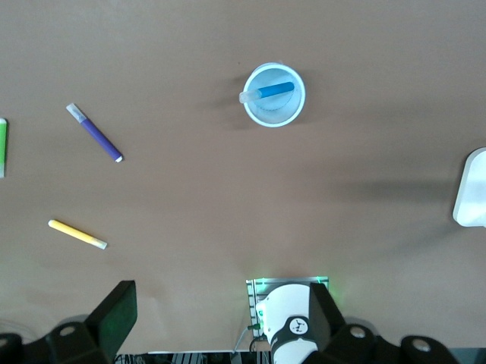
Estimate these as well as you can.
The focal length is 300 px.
Q1. Quick one: lateral offset from the jaws to the blue cup at (282,117)?
A1. Right: 7.5 cm

Q2. How far does the hand have to reach forward to get level with the blue cup at (282,117)?
A2. 32.7 cm

